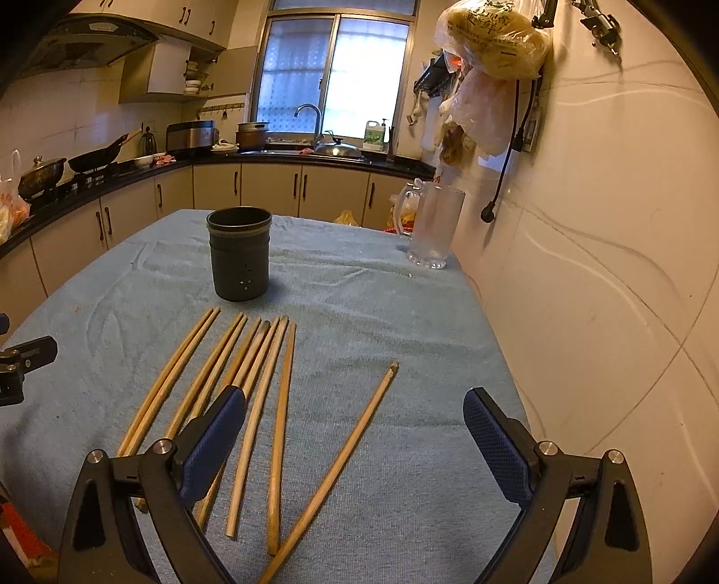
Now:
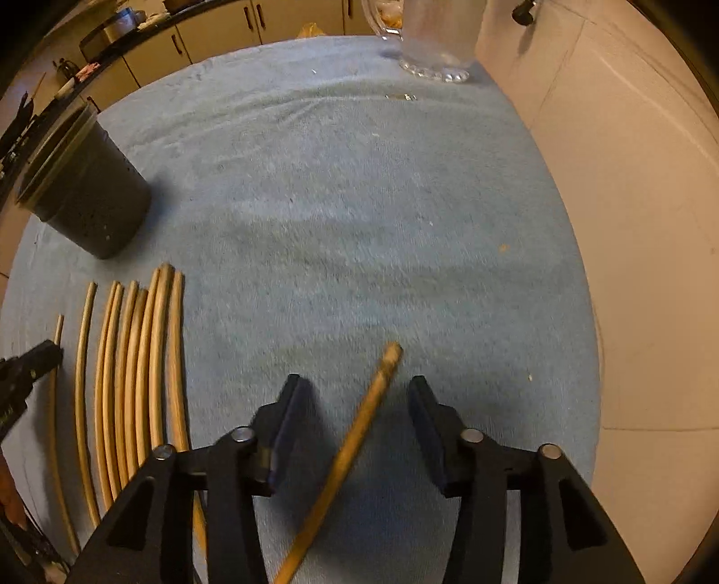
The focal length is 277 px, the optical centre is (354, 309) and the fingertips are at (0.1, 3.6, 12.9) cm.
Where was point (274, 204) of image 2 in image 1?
[347, 309]
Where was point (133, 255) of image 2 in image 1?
[255, 306]
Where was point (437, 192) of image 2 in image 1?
[422, 319]
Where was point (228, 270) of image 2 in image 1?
[323, 329]
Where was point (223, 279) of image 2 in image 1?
[320, 332]
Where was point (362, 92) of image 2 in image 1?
[387, 269]
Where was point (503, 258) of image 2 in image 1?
[453, 345]
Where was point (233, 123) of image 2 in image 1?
[317, 267]
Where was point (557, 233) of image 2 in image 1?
[484, 339]
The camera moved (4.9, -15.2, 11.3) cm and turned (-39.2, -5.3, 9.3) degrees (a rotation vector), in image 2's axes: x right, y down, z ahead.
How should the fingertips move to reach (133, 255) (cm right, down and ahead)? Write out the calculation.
In image 1: (255, 306)
Lens distortion: too large to triangulate
Depth ≈ 14.5 cm
Right of the camera ≈ -15.5 cm
Down from the camera ≈ -3.8 cm
Offset = (right, down, depth) - fingertips = (-15.5, -3.8, 14.5) - (0.1, 3.6, 12.9) = (-15.6, -7.4, 1.6) cm
Is that point where the fingertips would close? no
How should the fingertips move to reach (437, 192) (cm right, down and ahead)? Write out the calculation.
In image 1: (422, 319)
Lens distortion: too large to triangulate
Depth ≈ 15.0 cm
Right of the camera ≈ 5.0 cm
Down from the camera ≈ -7.1 cm
Offset = (right, down, depth) - fingertips = (5.0, -7.1, 15.0) - (0.1, 3.6, 12.9) = (4.9, -10.7, 2.1) cm
Is that point where the fingertips would close? no
